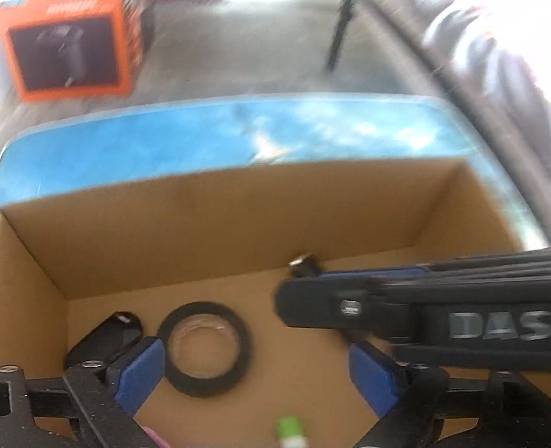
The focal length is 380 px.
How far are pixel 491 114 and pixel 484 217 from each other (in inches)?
15.56

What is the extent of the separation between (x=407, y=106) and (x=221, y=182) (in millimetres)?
354

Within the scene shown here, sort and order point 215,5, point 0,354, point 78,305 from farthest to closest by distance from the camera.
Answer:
point 215,5, point 78,305, point 0,354

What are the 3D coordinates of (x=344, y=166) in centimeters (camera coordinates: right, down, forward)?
(4.2, -3.5, 23.0)

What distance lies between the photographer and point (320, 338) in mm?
265

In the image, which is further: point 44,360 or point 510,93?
point 510,93

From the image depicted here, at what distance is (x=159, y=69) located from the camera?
48.88 inches

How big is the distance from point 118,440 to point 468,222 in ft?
0.877

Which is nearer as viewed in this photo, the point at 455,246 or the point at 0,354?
the point at 0,354

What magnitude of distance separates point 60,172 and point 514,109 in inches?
24.14

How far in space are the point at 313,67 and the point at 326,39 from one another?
290 mm

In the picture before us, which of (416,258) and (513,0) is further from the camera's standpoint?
(513,0)

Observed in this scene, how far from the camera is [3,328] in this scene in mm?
146

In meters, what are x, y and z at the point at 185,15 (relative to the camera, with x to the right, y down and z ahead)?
(-0.395, -0.961, 1.546)

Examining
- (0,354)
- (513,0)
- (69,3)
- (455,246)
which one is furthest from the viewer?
(69,3)

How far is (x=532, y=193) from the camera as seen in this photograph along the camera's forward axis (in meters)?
0.455

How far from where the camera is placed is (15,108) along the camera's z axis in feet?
3.481

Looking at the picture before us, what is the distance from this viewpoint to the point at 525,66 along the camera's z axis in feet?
1.691

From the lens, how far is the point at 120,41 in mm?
983

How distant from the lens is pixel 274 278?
290 millimetres

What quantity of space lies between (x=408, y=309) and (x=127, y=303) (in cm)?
22.4

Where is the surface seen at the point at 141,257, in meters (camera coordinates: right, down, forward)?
(-0.089, 0.022, 0.247)

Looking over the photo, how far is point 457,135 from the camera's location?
0.454m
